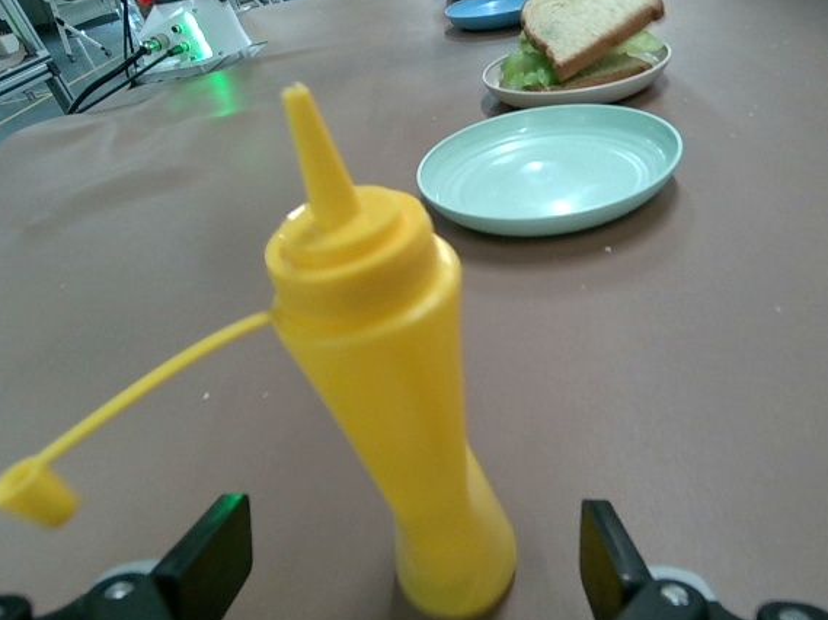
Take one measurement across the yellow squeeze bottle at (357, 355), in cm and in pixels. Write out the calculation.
True size ≈ 3.3 cm
Endpoints: (301, 367), (459, 336)
Size in the image = √((459 − 301)² + (367 − 336)²) = 161 px
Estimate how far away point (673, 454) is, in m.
0.233
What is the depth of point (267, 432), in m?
0.287
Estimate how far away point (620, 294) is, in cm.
32.2
